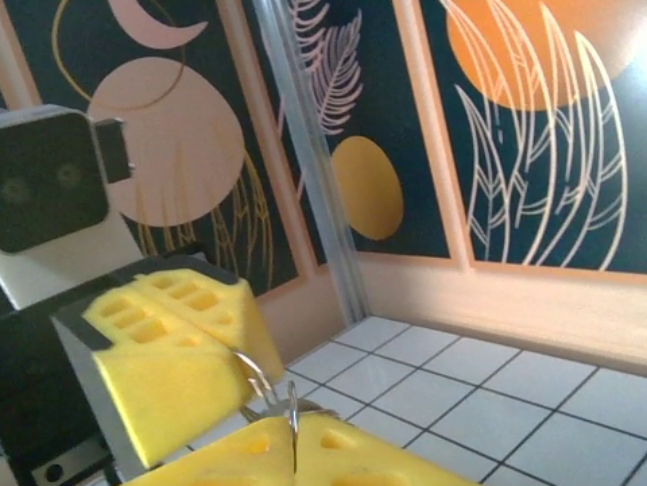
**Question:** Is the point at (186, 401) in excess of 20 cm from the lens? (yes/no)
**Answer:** No

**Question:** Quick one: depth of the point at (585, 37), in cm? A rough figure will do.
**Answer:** 56 cm

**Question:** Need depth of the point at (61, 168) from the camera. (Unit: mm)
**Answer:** 172 mm

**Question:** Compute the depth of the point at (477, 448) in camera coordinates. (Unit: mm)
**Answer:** 571 mm

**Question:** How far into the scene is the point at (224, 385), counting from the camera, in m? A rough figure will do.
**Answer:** 0.13 m

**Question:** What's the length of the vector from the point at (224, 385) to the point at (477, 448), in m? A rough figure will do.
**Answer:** 0.51 m

